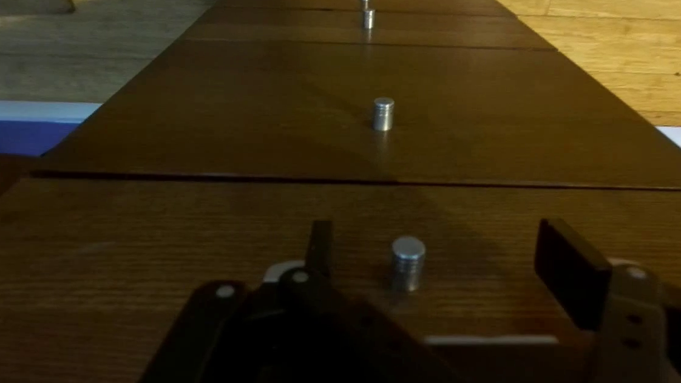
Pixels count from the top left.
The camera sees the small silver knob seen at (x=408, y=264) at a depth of 155 mm.
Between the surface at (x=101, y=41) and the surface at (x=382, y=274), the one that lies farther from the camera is the surface at (x=101, y=41).
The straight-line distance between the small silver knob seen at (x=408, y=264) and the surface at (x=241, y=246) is 66 mm.
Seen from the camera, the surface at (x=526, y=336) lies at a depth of 142 mm.
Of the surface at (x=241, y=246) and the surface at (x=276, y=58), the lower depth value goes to the surface at (x=241, y=246).
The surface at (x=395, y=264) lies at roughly 158 mm from the camera.
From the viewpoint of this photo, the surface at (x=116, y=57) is 1160 mm away.
